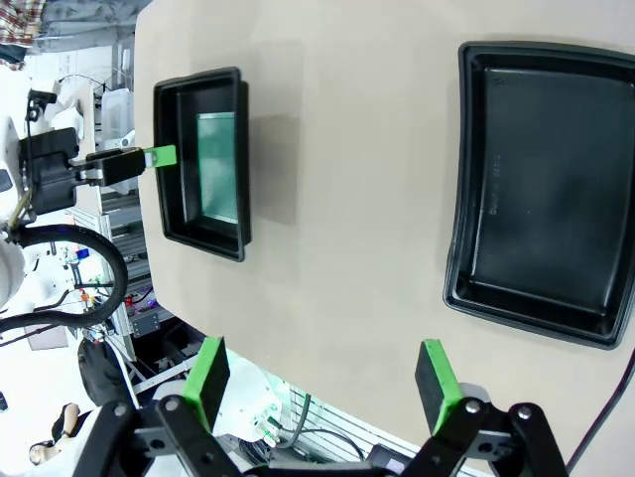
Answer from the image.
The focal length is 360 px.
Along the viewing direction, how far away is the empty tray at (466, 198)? 22.3 centimetres
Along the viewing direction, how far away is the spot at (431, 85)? 24.8 centimetres
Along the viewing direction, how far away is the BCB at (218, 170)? 37.8 centimetres
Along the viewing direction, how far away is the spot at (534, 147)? 20.9 centimetres
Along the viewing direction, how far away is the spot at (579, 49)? 14.8 centimetres
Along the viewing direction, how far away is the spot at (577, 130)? 18.6 centimetres
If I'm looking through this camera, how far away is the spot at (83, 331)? 165.0 centimetres
